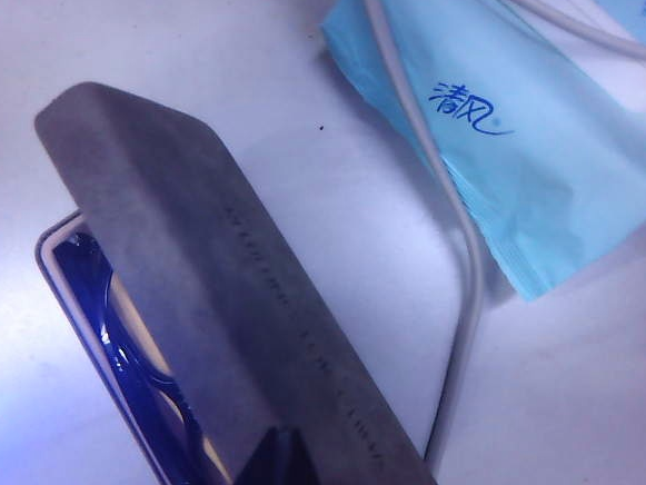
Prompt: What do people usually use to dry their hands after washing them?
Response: A towel

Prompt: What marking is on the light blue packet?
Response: It has Chinese characters, 清风, written in dark blue.

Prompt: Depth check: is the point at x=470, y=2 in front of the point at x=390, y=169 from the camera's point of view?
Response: yes

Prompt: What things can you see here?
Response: There is an open grey case with dark glasses inside, a light blue packet and a grey cable on a white surface.

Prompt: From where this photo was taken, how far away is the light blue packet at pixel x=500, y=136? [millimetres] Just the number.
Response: 147

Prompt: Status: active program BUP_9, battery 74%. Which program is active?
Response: The active program is BUP_9.

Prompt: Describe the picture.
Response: A partly open grey case lies on a white surface, with a cable running across a packet beside it.

